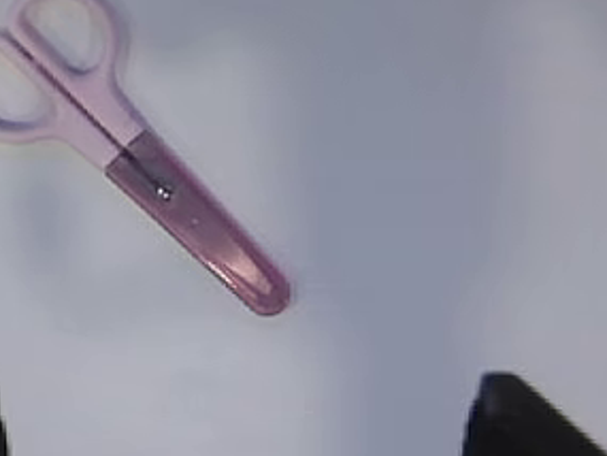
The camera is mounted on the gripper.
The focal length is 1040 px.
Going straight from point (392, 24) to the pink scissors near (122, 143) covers 8.9 centimetres.
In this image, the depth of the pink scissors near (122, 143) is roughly 31.1 centimetres.
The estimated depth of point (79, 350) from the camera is 32.3 centimetres.
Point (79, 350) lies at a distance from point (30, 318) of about 1.8 centimetres.
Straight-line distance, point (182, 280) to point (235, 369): 3.3 centimetres.
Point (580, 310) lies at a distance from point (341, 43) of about 11.1 centimetres.
